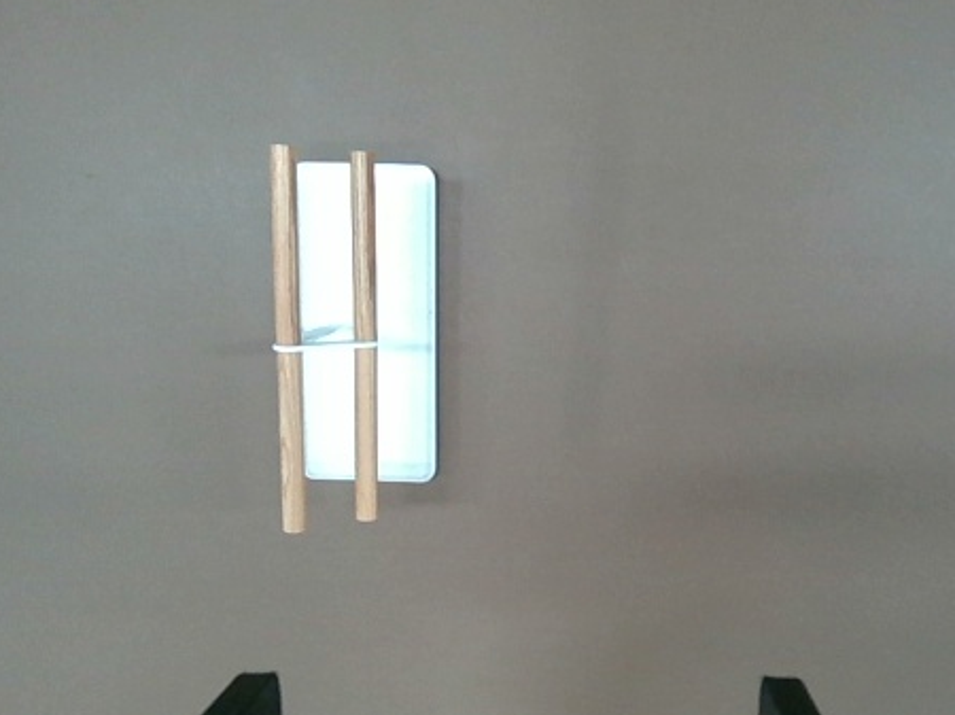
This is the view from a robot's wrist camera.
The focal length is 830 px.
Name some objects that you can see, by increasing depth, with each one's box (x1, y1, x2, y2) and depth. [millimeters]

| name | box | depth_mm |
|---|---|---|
| wooden stick | [350, 151, 378, 522] | 522 |
| wooden stick | [270, 144, 306, 533] | 552 |
| white rectangular plate | [297, 161, 437, 482] | 607 |

